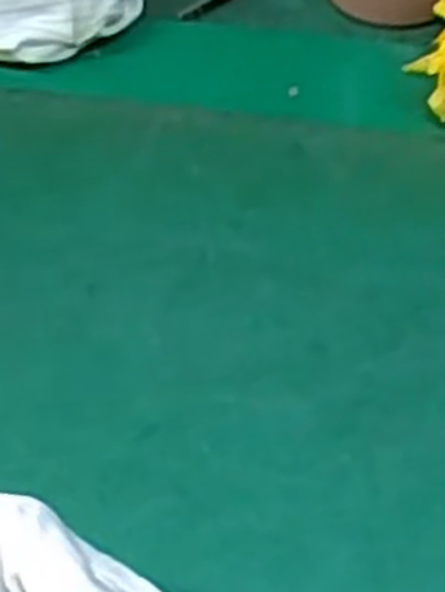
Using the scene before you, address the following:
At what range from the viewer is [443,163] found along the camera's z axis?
528mm

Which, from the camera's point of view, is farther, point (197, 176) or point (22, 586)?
point (197, 176)

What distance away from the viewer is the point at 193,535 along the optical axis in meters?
0.399

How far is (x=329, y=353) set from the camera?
457 mm

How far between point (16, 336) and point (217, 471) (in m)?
0.127

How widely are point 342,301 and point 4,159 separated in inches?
8.14

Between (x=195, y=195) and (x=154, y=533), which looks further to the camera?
(x=195, y=195)

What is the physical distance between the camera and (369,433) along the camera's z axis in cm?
42.6

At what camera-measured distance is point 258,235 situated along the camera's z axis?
50.4 cm

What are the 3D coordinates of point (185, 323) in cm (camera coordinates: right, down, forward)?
(-1.7, 1.4, 47.2)

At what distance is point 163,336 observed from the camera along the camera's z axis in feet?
1.540

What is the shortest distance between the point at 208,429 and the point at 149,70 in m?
0.246

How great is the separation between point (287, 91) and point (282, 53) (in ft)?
0.111

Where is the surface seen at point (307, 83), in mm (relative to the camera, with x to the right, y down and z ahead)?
(48, -117, 575)

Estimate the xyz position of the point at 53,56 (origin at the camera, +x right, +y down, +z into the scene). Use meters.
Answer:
(-0.095, -0.133, 0.595)

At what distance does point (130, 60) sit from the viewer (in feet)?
1.964

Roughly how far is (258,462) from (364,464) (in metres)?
0.046

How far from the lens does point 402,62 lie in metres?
0.577

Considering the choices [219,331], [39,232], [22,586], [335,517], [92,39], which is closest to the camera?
[22,586]

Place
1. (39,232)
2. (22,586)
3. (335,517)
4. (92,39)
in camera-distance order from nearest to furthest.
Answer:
(22,586)
(335,517)
(39,232)
(92,39)

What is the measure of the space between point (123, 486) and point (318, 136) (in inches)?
9.16

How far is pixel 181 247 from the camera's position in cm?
50.3

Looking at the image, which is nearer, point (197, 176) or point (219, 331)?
point (219, 331)
